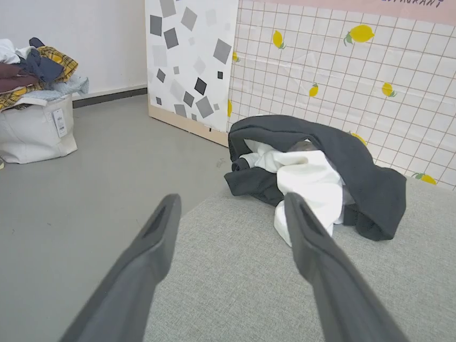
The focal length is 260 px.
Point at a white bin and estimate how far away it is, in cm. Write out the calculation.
Location: (25, 131)
Edge pixels: (23, 109), (35, 161)
Apparent span = √((35 − 23)² + (161 − 109)²) = 53 px
Physical span ≈ 22.5 cm
Distance = focal length × physical span / apparent span = 260 × 22.5 / 53 = 110.4 cm
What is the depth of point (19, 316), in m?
0.594
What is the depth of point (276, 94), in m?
1.077
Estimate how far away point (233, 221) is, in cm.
33.7
